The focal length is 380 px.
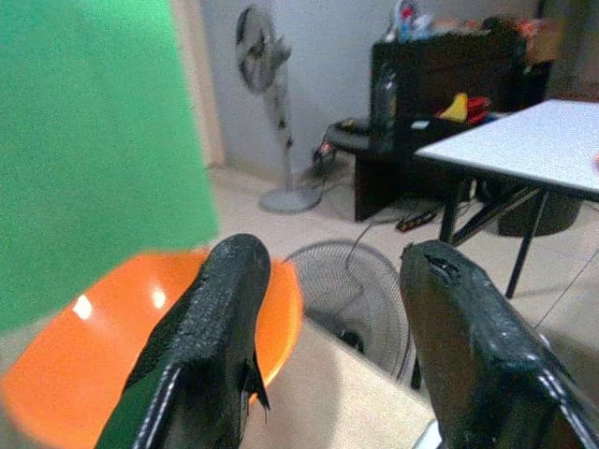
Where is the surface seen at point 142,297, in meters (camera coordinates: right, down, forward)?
(-0.148, 0.066, 0.353)

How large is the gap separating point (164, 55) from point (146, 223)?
0.18 meters

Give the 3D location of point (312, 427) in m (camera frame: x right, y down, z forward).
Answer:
(0.006, 0.136, 0.261)

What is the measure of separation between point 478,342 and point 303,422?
234 mm

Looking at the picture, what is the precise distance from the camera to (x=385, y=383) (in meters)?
0.29

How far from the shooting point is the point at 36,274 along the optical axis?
1.253ft

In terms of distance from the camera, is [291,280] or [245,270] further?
[291,280]

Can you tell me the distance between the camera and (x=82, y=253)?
40.3 cm

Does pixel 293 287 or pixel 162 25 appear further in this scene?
pixel 162 25

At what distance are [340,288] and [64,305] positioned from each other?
0.59 meters

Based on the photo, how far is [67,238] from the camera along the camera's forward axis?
0.39m

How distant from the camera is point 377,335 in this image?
0.91m

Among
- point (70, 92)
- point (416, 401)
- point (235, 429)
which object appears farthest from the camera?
point (70, 92)

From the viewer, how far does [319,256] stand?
853 millimetres

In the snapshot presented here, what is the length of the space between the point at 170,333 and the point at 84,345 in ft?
0.98

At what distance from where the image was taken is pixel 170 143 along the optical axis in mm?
429

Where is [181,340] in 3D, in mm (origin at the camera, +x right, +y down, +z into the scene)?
(-19, 18, 60)

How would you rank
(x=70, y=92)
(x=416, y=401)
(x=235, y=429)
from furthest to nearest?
1. (x=70, y=92)
2. (x=416, y=401)
3. (x=235, y=429)

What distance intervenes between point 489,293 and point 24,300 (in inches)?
17.56

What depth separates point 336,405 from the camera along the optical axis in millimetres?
274

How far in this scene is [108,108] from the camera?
0.38 metres

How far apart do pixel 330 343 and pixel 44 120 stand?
1.069 feet
